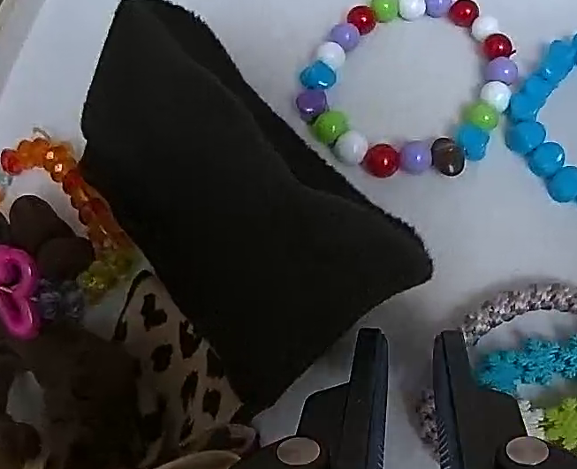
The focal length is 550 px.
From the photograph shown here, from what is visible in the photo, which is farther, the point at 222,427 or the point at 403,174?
the point at 403,174

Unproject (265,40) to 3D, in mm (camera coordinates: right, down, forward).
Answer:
(-9, -63, 171)

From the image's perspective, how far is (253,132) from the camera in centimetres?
11.7

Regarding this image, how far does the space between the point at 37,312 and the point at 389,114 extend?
0.112 m

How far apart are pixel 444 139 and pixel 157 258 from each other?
82 mm

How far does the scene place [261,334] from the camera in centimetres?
11.7

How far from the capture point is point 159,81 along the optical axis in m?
0.124

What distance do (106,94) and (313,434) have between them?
9.6 cm

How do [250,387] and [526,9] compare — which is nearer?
[250,387]

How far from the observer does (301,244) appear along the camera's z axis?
0.114 meters

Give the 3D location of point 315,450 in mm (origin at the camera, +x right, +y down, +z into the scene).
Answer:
(3, 34, 81)

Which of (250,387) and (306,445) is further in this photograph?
(250,387)

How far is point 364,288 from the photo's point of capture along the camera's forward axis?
0.384ft

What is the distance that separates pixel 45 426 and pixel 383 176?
0.364 feet

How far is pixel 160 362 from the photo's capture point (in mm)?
135

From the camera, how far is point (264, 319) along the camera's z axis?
11.7 cm

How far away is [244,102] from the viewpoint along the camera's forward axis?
12.4 cm
